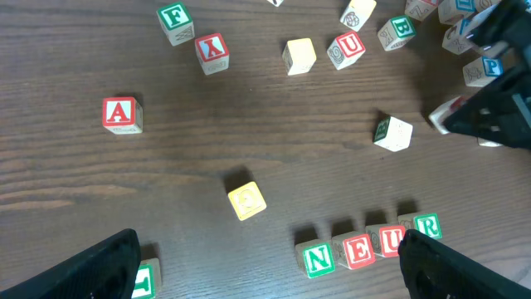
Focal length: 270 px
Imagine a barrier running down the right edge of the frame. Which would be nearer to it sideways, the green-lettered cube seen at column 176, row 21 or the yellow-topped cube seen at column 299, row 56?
the yellow-topped cube
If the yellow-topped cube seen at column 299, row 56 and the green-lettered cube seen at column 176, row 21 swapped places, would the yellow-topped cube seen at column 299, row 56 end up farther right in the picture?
no
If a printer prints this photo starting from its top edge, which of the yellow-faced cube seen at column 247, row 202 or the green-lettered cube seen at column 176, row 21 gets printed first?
the green-lettered cube
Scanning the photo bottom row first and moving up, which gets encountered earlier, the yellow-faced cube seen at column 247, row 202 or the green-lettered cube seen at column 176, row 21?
the yellow-faced cube
